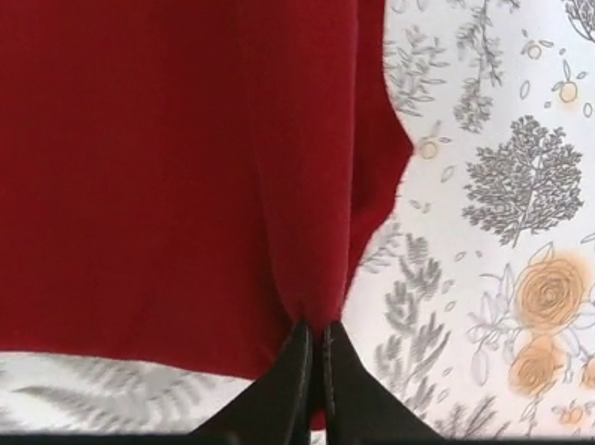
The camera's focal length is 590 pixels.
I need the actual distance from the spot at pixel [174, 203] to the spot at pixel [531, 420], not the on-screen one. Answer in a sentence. distance from the spot at pixel [174, 203] to the spot at pixel [531, 420] is roughly 221 mm
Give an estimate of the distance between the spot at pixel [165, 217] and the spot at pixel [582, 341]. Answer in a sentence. From the spot at pixel [165, 217] to the spot at pixel [582, 341] it is 222 mm.
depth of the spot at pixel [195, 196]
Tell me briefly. The spot at pixel [195, 196] sits 206 mm from the camera.
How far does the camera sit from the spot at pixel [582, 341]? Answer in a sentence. The camera is separated from the spot at pixel [582, 341] by 295 mm.
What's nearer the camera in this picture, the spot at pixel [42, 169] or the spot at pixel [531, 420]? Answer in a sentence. Between the spot at pixel [42, 169] and the spot at pixel [531, 420], the one that comes first in depth is the spot at pixel [42, 169].
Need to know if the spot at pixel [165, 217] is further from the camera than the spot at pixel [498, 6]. Nope
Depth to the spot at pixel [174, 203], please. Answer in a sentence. The distance between the camera and the spot at pixel [174, 203] comes out to 207 mm.
